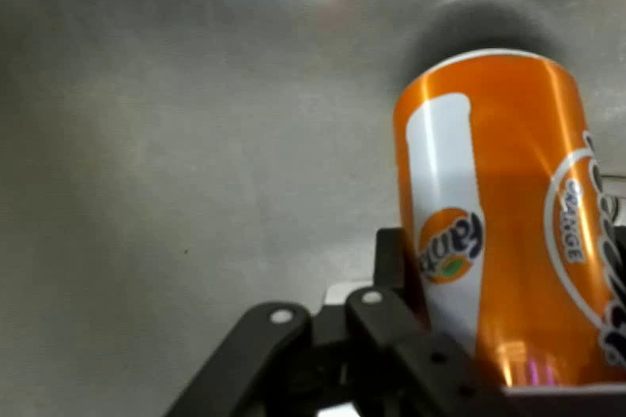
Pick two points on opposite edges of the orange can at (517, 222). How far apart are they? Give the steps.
Physical span ~ 5.2 cm
Edges: (408, 245), (607, 205)
Span in pixels = sqrt((607 - 408)**2 + (245 - 205)**2) = 203 px
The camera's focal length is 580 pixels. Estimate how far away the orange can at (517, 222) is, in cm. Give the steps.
Distance = focal length * physical span / span in pixels = 580 * 5.2 / 203 = 14.9 cm
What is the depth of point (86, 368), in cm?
17.8
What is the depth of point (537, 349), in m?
0.126
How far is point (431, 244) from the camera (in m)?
0.145
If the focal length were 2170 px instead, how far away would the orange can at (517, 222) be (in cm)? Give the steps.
Distance = focal length * physical span / span in pixels = 2170 * 5.2 / 203 = 55.6 cm
